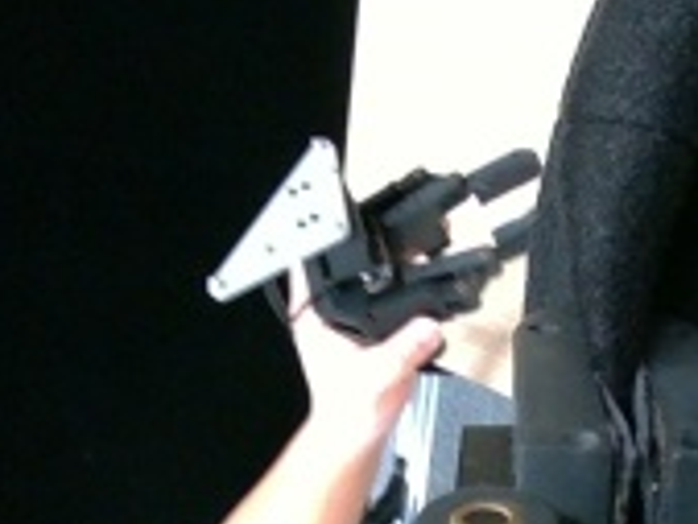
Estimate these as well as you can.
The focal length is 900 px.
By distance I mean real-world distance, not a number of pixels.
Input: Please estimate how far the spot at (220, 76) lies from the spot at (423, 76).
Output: About 79 cm.
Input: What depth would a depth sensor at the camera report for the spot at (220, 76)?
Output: Estimated at 139 cm.
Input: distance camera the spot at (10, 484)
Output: Its depth is about 136 cm.
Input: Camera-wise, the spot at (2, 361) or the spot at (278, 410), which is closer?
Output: The spot at (2, 361) is nearer.
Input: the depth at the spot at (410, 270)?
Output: Roughly 47 cm.
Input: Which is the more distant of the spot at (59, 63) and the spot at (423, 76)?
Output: Farther: the spot at (59, 63)
